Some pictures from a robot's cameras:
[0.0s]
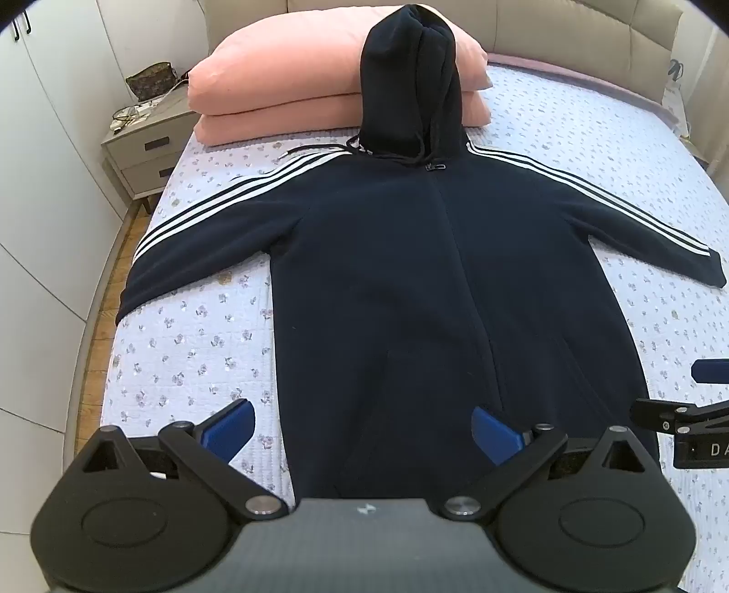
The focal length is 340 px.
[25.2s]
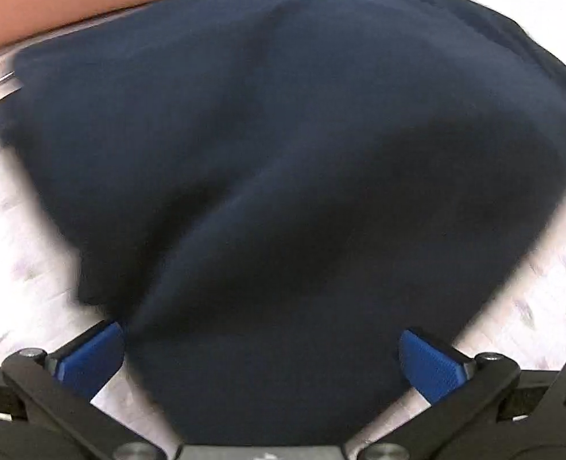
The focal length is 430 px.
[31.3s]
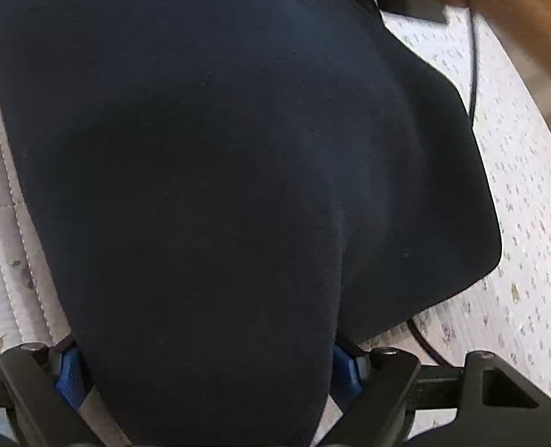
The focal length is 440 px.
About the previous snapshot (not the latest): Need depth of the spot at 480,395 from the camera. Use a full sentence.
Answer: The spot at 480,395 appears at a camera distance of 7.6 centimeters.
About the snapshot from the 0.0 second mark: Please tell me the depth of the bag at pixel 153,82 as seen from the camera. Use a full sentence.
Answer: From where the picture was taken, the bag at pixel 153,82 is about 97.2 centimeters away.
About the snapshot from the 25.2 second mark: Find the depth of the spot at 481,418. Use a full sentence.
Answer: Seen from the camera, the spot at 481,418 lies at a depth of 7.1 centimeters.
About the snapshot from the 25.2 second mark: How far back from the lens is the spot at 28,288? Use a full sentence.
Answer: Along the camera's viewing axis, the spot at 28,288 is 15.4 centimeters out.
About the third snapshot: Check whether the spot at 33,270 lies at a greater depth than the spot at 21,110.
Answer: yes
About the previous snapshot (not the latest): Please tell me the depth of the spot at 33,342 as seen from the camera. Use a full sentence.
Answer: Measured from the camera, the spot at 33,342 is 13.9 centimeters away.
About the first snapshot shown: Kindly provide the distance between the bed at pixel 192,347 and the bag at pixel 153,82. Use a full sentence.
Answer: The Euclidean distance from the bed at pixel 192,347 to the bag at pixel 153,82 measures 139.3 centimeters.
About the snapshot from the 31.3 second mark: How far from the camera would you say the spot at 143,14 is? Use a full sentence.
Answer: Looking through the camera, the spot at 143,14 is about 10.1 centimeters away.
